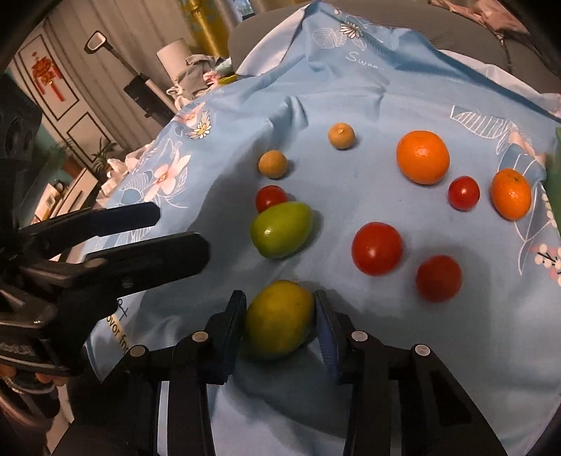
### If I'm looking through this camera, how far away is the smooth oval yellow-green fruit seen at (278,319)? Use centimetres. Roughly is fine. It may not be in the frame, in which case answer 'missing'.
10 cm

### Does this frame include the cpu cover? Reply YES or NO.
NO

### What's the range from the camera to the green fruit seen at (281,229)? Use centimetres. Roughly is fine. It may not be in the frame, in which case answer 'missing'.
13 cm

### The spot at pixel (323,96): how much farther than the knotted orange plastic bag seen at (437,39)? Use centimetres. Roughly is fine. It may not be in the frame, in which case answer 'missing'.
missing

